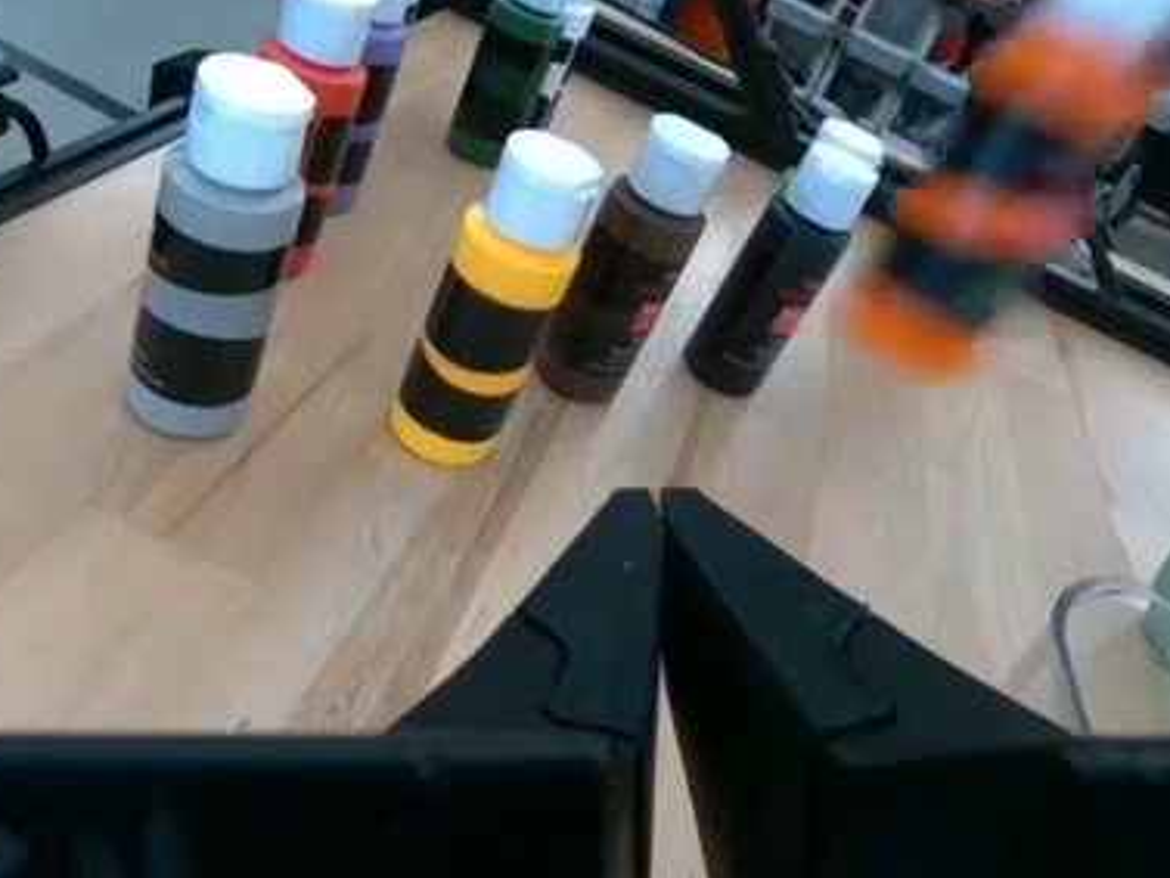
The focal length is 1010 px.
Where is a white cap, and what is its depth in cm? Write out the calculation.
Position in the image: (249, 97)
Edges: (232, 183), (263, 60)
Apparent span = sqrt((263 - 232)^2 + (183 - 60)^2) = 127 px
Actual span: about 2.9 cm
Depth = focal length * actual span / apparent span = 1010 * 2.9 / 127 = 23.1 cm
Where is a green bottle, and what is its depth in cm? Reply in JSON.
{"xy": [526, 20], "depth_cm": 43.9}
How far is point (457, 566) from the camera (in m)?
0.272
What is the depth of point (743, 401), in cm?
39.4
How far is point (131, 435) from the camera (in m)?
0.265
